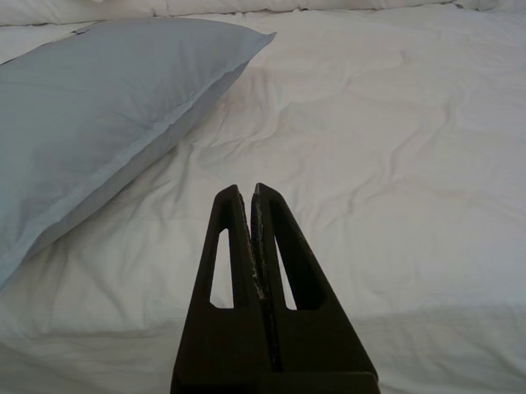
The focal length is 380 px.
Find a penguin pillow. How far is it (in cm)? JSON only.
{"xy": [41, 134], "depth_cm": 35.7}
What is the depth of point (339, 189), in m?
0.504
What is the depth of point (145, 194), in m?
0.501
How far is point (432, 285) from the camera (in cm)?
40.8
